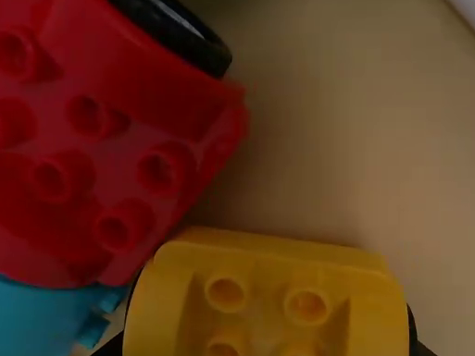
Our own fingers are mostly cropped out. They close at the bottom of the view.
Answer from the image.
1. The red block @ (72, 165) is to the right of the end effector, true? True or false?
false
